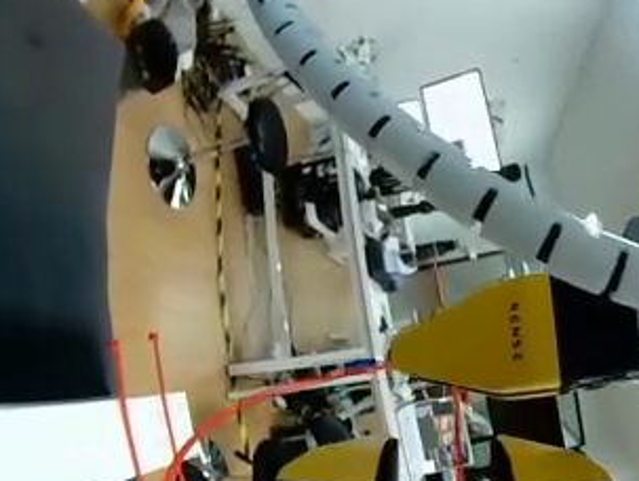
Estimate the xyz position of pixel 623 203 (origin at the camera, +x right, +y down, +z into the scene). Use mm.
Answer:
(2513, -331, 3094)

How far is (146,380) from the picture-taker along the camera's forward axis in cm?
148.0

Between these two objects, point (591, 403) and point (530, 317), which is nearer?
point (530, 317)

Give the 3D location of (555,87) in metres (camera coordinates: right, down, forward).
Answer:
(2.231, -1.544, 3.731)

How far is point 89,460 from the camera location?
255mm

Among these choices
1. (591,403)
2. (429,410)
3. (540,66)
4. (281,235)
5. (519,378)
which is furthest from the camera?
(591,403)

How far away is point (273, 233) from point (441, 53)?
6.506ft

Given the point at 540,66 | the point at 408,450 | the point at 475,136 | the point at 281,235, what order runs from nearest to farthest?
the point at 408,450 → the point at 475,136 → the point at 281,235 → the point at 540,66

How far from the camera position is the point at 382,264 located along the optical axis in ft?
6.164

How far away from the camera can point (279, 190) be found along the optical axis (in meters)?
3.089

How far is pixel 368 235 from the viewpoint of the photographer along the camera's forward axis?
77.03 inches

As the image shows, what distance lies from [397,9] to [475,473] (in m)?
5.463

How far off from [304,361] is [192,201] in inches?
35.45

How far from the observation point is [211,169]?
228.3 centimetres

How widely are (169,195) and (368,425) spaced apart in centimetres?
260.1

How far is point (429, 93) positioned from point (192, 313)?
1702 mm

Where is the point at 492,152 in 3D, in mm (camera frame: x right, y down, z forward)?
(880, -463, 2151)

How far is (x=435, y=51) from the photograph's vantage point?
3.177 meters

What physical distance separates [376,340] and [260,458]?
0.685 meters

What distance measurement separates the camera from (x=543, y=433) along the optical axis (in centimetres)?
178.3

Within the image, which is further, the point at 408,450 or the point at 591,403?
the point at 591,403

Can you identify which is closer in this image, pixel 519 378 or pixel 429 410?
pixel 519 378

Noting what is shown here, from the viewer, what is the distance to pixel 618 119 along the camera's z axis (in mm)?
2839
